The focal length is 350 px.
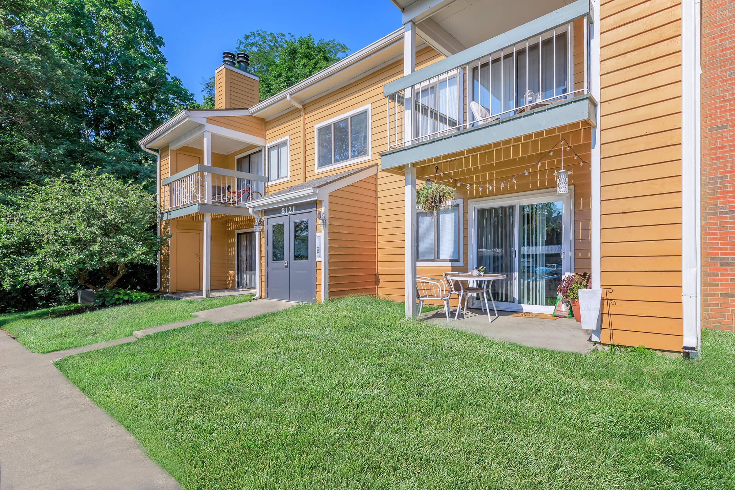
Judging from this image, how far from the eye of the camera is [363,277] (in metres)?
8.51

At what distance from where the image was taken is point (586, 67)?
4.21 m

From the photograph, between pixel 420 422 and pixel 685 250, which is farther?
pixel 685 250

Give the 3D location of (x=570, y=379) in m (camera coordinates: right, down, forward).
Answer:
(1.94, 1.29, 3.36)

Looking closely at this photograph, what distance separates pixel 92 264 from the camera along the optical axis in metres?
9.41

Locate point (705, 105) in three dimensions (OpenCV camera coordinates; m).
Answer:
(5.51, -2.28, 5.71)

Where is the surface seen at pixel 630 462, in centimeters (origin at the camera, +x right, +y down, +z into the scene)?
(172, 142, 229)

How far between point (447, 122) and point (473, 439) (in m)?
6.33

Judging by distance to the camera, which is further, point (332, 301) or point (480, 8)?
point (332, 301)

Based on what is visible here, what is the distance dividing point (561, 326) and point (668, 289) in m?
1.65

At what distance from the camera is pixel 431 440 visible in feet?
8.33

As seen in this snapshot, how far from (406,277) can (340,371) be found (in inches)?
91.7

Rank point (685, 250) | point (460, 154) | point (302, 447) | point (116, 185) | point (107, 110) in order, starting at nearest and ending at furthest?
point (302, 447)
point (685, 250)
point (460, 154)
point (116, 185)
point (107, 110)

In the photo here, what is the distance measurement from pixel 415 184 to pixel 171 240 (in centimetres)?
1034

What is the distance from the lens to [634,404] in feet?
9.45

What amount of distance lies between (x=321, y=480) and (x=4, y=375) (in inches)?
204

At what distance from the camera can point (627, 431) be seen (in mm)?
2588

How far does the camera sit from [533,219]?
21.1ft

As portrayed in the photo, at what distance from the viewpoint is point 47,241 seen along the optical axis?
30.6 ft

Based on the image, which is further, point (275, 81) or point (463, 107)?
point (275, 81)

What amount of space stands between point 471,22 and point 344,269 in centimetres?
537

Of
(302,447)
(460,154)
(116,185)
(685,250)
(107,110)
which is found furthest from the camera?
(107,110)

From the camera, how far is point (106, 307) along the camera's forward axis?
9.62m
